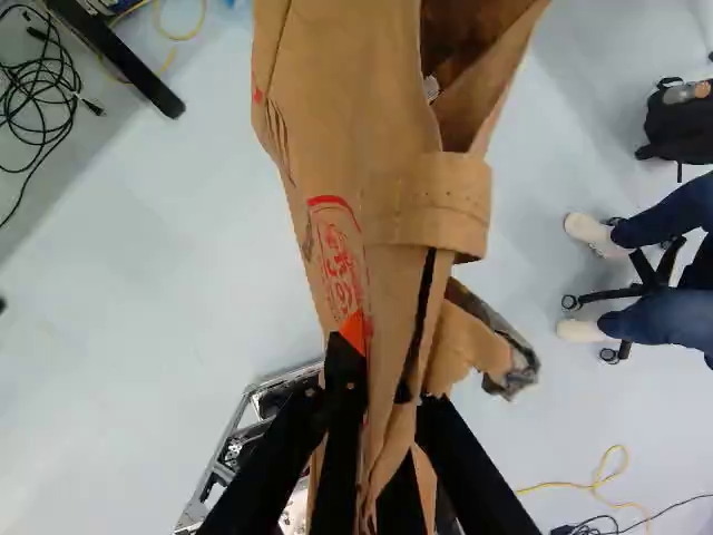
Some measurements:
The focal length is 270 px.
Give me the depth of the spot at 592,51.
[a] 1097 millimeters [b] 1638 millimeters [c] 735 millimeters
[a] 1097 millimeters
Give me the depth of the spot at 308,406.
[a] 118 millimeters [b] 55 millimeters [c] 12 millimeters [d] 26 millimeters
[a] 118 millimeters
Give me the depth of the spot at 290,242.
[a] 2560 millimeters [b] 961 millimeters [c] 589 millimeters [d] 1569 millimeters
[b] 961 millimeters
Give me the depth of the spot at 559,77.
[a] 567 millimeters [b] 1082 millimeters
[b] 1082 millimeters
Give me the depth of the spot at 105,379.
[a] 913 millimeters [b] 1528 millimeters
[a] 913 millimeters
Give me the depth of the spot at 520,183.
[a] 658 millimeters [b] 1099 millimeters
[b] 1099 millimeters
